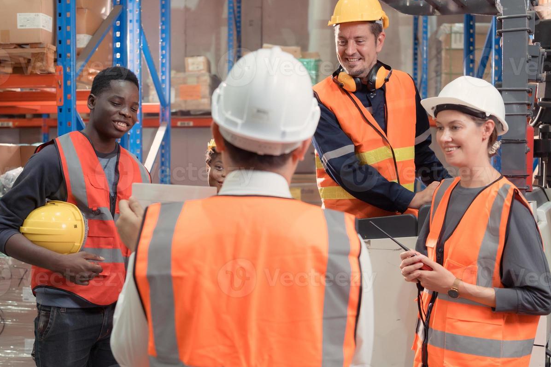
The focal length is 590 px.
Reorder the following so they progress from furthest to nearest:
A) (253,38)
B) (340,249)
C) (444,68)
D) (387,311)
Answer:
(253,38) → (444,68) → (387,311) → (340,249)

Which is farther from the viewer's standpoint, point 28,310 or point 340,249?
point 28,310

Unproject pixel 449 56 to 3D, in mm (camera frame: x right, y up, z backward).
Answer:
(2207, 1601, -7546)

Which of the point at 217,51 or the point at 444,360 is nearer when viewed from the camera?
the point at 444,360

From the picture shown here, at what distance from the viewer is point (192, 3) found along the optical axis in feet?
29.7

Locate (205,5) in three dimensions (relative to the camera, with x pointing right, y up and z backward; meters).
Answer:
(-1.06, 2.71, -9.03)

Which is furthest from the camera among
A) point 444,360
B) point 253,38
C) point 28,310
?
point 253,38

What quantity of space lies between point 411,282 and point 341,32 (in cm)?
140

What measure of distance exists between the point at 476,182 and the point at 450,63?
18.5 feet

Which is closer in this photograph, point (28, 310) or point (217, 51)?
point (28, 310)

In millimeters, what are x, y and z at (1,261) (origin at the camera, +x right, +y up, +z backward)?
(-1929, -549, -4148)

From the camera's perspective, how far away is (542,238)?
2697 mm

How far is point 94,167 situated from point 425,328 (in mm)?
1542

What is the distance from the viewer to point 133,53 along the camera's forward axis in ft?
15.6

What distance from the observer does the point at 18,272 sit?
4114 mm

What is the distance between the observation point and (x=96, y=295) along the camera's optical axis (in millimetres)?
2505

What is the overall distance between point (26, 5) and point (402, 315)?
3.04 metres

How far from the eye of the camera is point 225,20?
902 centimetres

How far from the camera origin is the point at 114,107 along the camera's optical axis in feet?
8.68

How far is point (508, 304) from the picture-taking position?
210cm

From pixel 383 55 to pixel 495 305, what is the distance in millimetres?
7123

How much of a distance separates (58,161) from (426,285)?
62.3 inches

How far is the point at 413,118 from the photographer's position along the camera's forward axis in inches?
131
